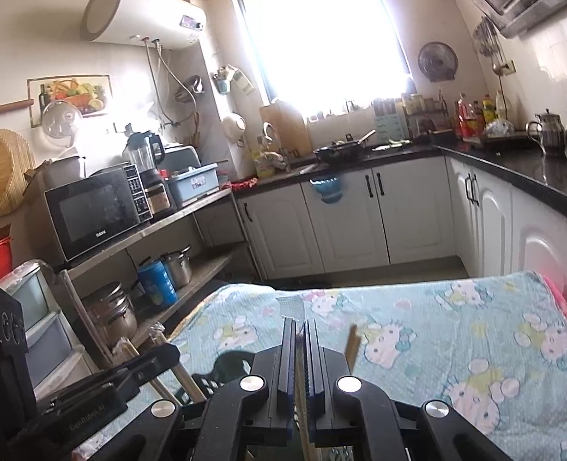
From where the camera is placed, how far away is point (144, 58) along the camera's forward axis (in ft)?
5.19

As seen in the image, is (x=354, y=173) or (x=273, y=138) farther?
(x=273, y=138)

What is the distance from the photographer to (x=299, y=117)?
2.01 meters

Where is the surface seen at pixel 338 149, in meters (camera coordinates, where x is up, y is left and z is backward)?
(0.456, -0.302, -1.520)

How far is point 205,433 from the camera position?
0.05 metres

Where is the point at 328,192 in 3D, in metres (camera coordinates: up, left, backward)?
(0.206, -0.241, -1.499)

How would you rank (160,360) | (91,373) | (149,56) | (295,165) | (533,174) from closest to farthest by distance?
1. (160,360)
2. (533,174)
3. (91,373)
4. (149,56)
5. (295,165)

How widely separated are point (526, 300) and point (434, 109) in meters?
1.68

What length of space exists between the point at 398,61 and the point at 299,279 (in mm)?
1768

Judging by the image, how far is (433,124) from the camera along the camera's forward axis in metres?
1.60

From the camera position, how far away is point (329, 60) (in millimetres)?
1906

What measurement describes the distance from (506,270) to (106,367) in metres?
1.40

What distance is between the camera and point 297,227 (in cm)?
171.5

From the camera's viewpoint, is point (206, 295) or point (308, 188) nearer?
point (206, 295)

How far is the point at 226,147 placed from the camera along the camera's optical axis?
1.97 metres

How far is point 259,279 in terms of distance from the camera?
1.85m

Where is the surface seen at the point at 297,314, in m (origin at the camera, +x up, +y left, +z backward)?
(-0.166, -0.027, -0.547)

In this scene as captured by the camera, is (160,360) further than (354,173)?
No

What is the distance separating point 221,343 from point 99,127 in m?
1.45

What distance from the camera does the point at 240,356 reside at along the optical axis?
224mm

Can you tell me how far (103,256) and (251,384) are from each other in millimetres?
1036

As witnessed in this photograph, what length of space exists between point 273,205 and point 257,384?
1655 millimetres

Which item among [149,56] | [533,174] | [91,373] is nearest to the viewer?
[533,174]
